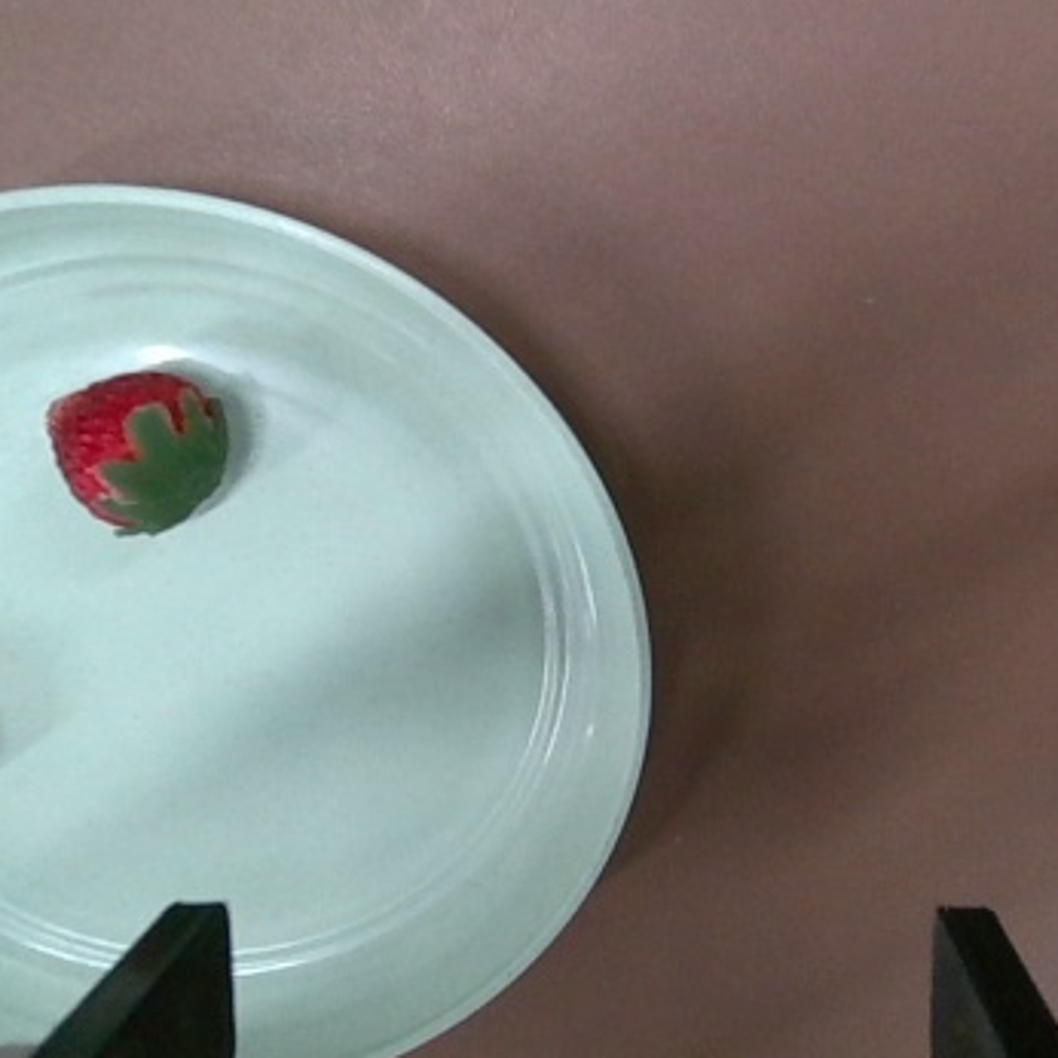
Prompt: Which side should I shove the strawberry located at column 139, row 438 from, right or left, so it slides out of the frame across the closer side edge?
Response: Right.

Prompt: Trimming one side off the image so that the plate located at column 340, row 707 stays in, which side goes, the right or left?
Response: Right.

